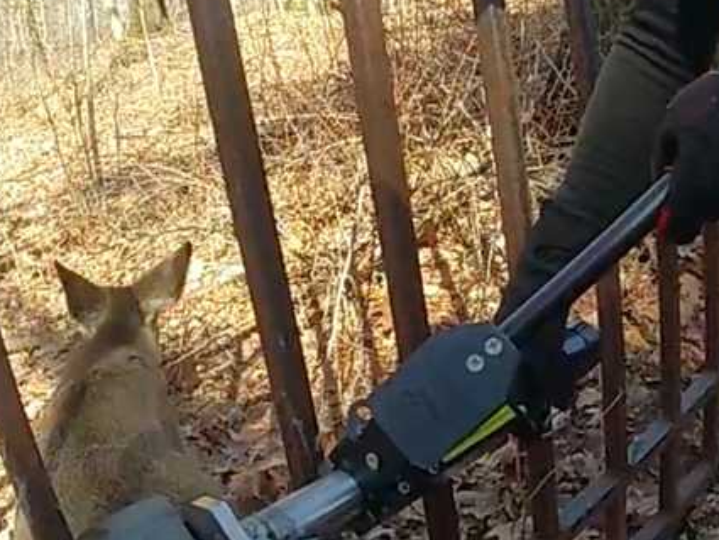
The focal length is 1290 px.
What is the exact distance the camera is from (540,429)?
65.8 inches

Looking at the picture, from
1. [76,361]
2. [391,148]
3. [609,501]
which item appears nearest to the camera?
[391,148]

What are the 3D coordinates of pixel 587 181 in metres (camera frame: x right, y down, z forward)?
(0.37, -0.14, 2.12)

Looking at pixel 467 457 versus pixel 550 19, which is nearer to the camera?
pixel 467 457

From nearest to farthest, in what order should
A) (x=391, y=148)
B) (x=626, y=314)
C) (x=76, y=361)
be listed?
(x=391, y=148) < (x=76, y=361) < (x=626, y=314)

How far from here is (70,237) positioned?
6.71 meters

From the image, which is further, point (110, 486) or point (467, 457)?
point (110, 486)

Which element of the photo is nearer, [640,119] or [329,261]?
[640,119]

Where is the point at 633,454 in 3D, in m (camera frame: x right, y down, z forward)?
(0.61, 0.41, 2.89)

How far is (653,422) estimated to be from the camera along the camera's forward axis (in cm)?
304

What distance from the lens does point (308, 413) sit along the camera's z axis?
208 cm

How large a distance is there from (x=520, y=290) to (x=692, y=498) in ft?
4.51

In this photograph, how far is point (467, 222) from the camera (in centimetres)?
491

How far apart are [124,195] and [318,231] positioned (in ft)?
6.52

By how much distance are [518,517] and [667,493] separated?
0.36 m

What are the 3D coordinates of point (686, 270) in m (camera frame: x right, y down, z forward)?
(1.18, 0.00, 4.70)

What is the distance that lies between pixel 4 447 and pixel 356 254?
10.1 ft

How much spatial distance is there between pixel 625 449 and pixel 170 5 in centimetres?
443

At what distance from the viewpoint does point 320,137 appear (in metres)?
5.09

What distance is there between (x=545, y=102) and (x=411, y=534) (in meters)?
2.68

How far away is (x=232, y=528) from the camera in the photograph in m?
1.41

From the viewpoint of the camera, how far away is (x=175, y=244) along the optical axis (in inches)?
242

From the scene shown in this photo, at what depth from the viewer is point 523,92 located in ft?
17.7
